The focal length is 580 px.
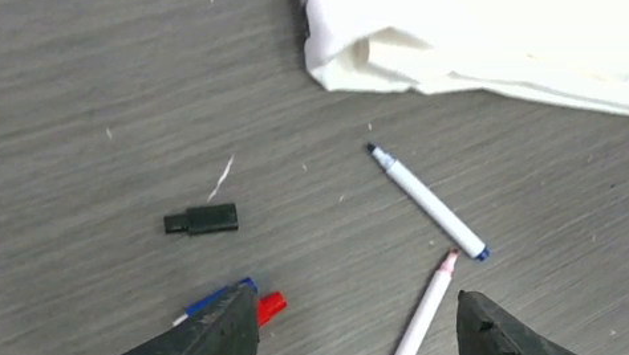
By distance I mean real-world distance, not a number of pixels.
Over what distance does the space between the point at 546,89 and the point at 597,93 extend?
3.4 centimetres

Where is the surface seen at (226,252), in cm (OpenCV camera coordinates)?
(-4.2, 3.7, 28.0)

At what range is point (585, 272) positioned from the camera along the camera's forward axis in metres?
0.315

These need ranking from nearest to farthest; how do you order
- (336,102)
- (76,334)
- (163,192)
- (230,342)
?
1. (230,342)
2. (76,334)
3. (163,192)
4. (336,102)

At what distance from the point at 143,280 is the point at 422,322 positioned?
13.7 centimetres

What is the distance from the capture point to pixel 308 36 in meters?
0.294

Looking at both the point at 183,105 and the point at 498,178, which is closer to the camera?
the point at 183,105

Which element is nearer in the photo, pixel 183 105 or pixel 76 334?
pixel 76 334

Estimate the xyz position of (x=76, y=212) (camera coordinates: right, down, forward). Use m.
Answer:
(-0.109, 0.017, 0.272)

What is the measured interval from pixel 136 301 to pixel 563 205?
23.6 cm

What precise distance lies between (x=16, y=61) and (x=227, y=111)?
0.321 feet

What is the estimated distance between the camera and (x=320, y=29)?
0.281m

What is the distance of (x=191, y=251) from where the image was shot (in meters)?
0.277

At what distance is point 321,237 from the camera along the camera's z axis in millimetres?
291

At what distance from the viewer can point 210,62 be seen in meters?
0.301

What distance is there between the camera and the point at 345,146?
0.305 m

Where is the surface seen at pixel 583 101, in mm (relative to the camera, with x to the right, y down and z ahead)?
(159, -45, 332)

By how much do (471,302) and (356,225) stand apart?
167mm

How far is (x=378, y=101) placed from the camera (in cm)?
31.5

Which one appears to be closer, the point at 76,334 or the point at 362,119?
the point at 76,334

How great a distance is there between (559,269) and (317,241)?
0.460 ft

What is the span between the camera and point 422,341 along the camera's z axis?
28.8 cm

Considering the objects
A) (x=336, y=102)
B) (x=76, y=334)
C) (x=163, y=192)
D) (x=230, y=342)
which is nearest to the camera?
(x=230, y=342)
